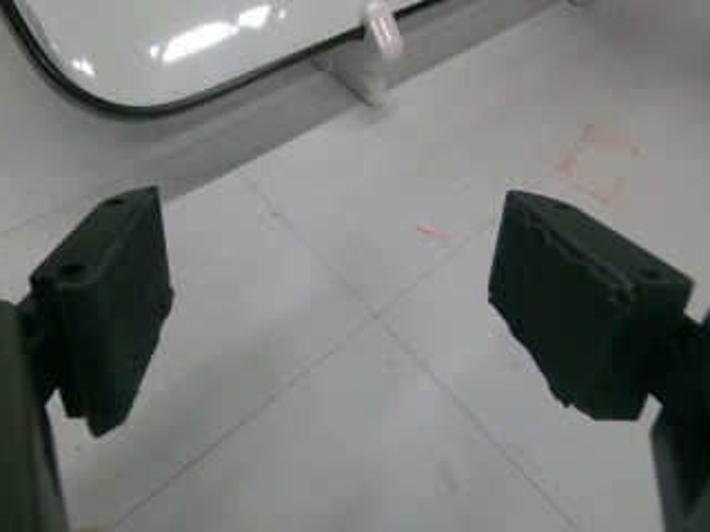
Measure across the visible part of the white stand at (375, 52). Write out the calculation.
True size ≈ 3.1 cm
Endpoints: (345, 83), (399, 30)
Size in pixels = √((399 - 345)² + (83 - 30)²) = 76 px
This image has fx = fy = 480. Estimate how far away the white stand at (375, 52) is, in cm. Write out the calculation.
Distance from the camera = focal length × true size / size in pixels = 480 × 3.1 / 76 = 19.6 cm
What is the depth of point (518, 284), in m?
0.097
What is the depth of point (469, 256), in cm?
17.3
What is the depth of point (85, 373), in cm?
7.6
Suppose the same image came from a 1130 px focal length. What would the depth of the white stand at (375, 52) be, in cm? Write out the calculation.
Distance from the camera = focal length × true size / size in pixels = 1130 × 3.1 / 76 = 46.1 cm
